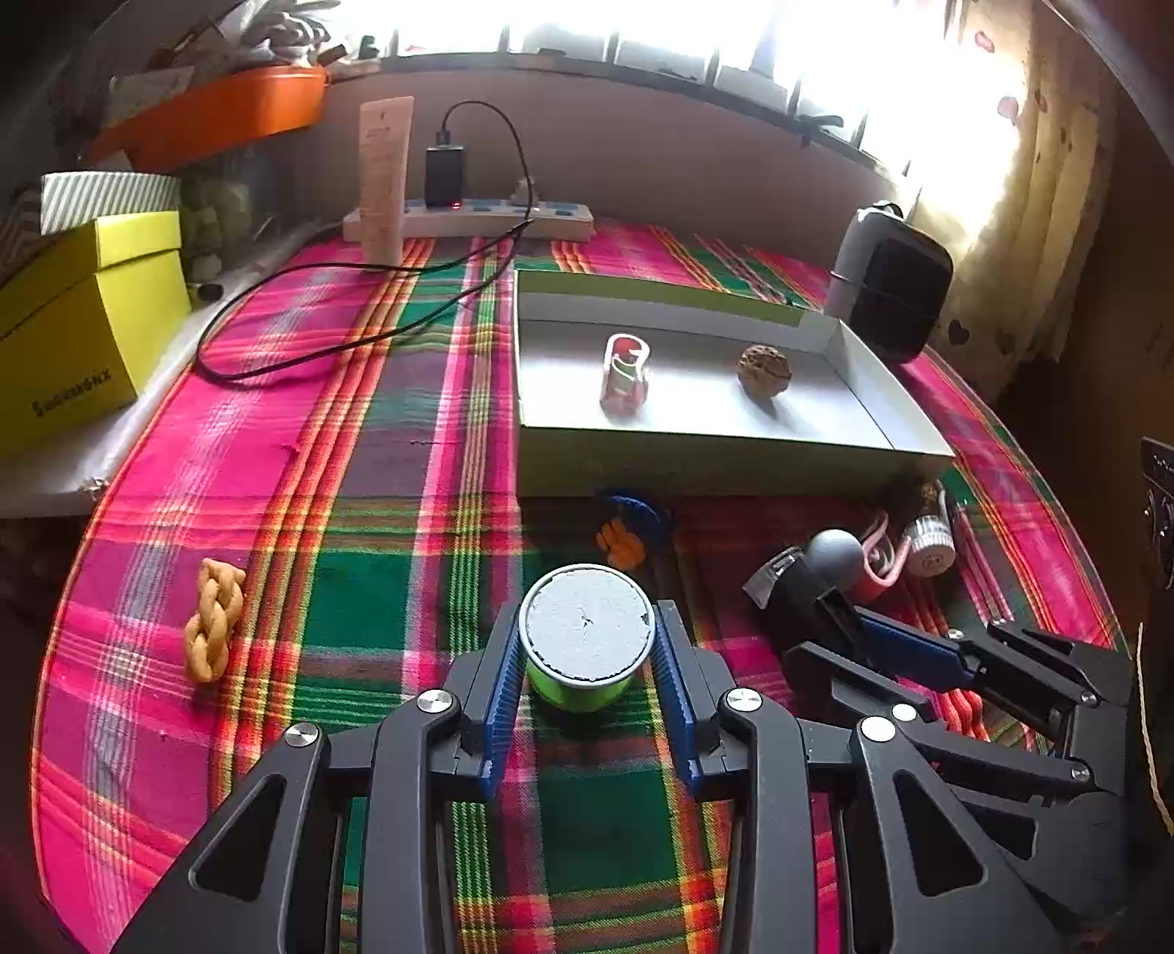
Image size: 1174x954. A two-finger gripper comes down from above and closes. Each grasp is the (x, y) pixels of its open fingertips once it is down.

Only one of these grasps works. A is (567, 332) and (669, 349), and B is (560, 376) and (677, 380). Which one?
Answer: B

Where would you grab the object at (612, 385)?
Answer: [[580, 373], [662, 388]]

